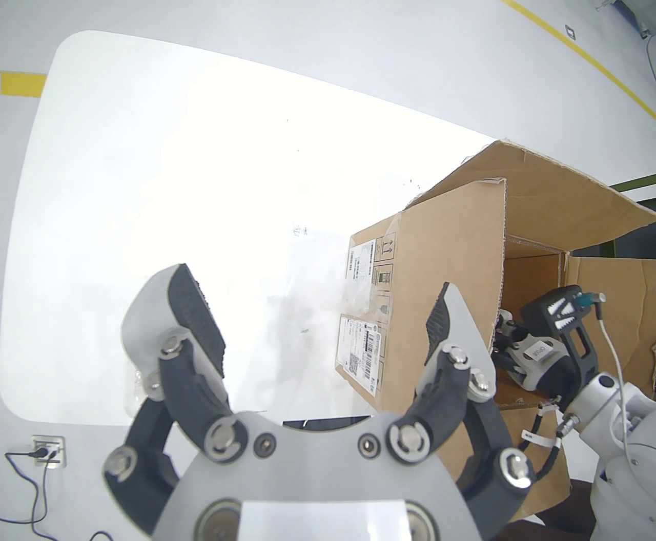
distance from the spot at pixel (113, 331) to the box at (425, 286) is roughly 41.2 cm
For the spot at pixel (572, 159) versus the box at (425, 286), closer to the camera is the box at (425, 286).
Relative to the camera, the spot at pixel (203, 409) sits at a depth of 6.8 cm.
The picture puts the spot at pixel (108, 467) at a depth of 6.1 cm.
